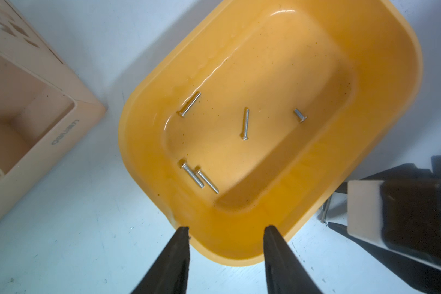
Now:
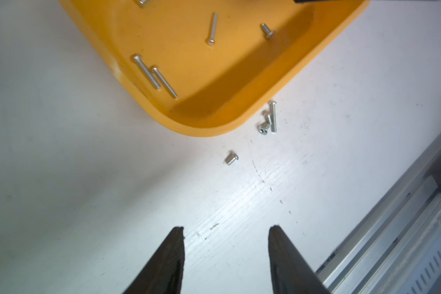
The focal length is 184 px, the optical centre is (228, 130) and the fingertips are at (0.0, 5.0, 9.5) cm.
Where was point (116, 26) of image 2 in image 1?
[165, 139]
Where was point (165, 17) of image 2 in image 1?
[203, 122]
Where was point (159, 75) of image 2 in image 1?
[202, 175]
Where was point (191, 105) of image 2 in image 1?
[230, 196]
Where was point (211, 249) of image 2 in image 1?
out of view
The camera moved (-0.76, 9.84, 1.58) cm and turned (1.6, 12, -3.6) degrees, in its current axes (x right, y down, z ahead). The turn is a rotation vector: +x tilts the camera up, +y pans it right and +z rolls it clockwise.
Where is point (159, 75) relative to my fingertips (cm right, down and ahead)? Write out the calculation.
In image 1: (202, 175)
Lens distortion: small
Without the rotation = (202, 175) rotated by (-1.6, -12, 3.6) degrees = (157, 180)
Disparity in y = 180 - 75 = 105 px
Pixels from centre = 180 - 130 = 50 px
Depth = (focal length * move down - pixels from centre * move ahead) / disparity = (184 * 9.84 - 50 * 1.58) / 105 = (1810.56 - 79) / 105 = 1731.56 / 105 = 16.5 cm
Right of the camera ≈ -6.2 cm
Down from the camera ≈ -4.6 cm
Offset = (right, down, depth) - fingertips = (-6.2, -4.6, 16.5) - (0.0, 5.0, 9.5) = (-6.2, -9.6, 7.0) cm
Between the fingers? no
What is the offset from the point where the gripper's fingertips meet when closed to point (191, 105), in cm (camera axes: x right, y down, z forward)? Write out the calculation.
In image 1: (230, 196)
Lens distortion: small
Without the rotation = (230, 196) rotated by (-1.6, -12, 3.6) degrees = (186, 202)
Disparity in y = 202 - 105 = 97 px
Pixels from centre = 202 - 130 = 72 px
Depth = (focal length * move down - pixels from centre * move ahead) / disparity = (184 * 9.84 - 72 * 1.58) / 97 = (1810.56 - 113.76) / 97 = 1696.8 / 97 = 17.5 cm
Right of the camera ≈ -3.6 cm
Down from the camera ≈ -2.2 cm
Offset = (right, down, depth) - fingertips = (-3.6, -2.2, 17.5) - (0.0, 5.0, 9.5) = (-3.6, -7.2, 8.0) cm
Between the fingers? no
